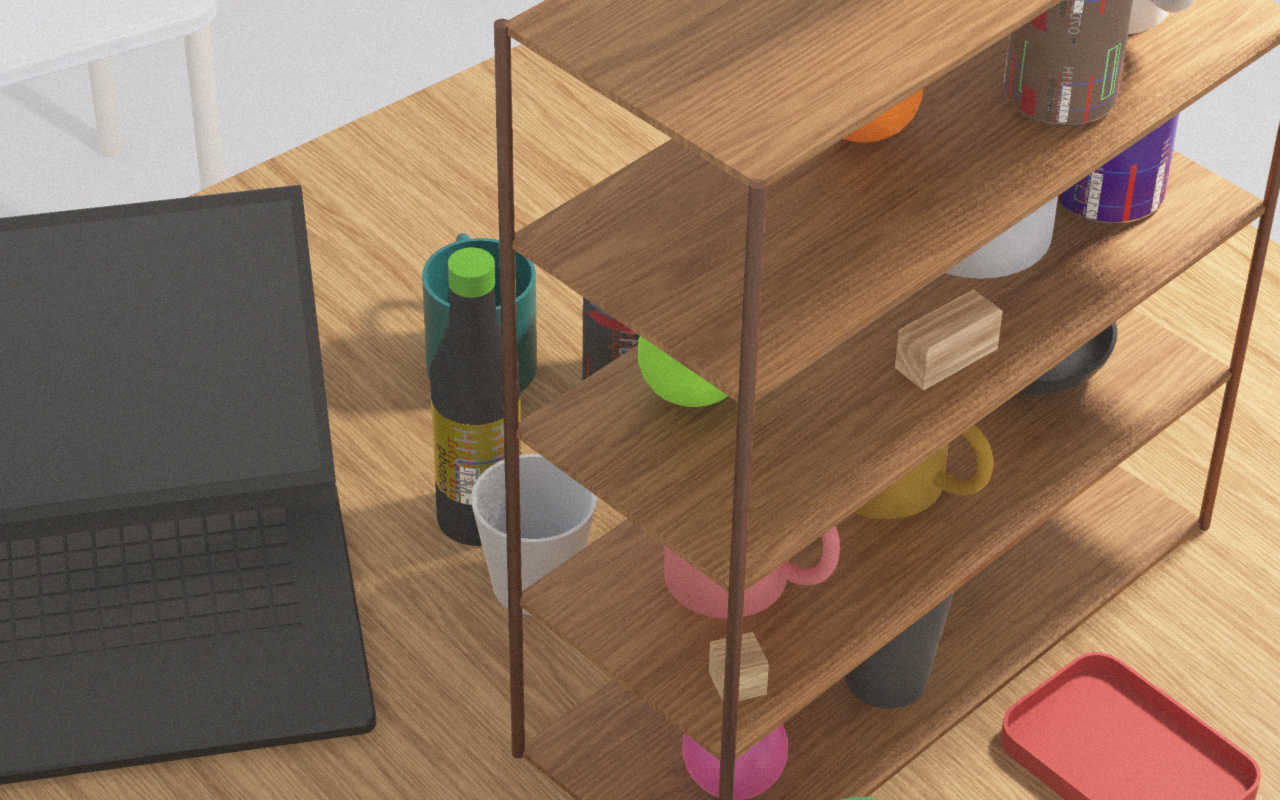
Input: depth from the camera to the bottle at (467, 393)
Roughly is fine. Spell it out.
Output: one hundred ninety-three centimetres
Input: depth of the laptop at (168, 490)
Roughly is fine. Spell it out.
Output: two hundred four centimetres
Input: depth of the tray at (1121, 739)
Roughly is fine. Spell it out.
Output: one hundred ninety centimetres
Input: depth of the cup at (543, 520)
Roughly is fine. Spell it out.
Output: two hundred centimetres
